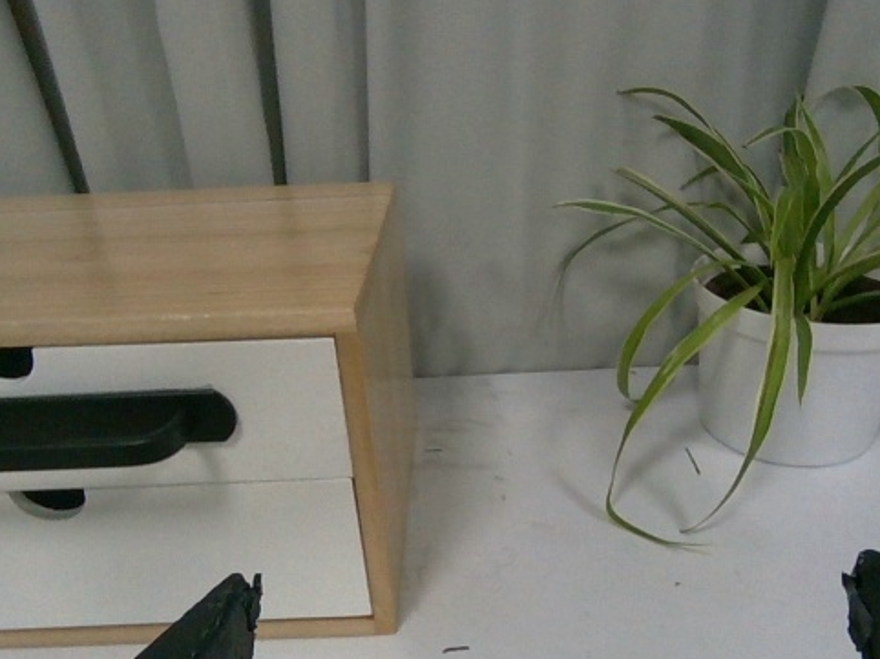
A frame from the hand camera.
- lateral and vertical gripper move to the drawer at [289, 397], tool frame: Left: 9.2 centimeters; down: 9.9 centimeters.
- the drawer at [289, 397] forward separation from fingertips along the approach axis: 23.2 centimeters.
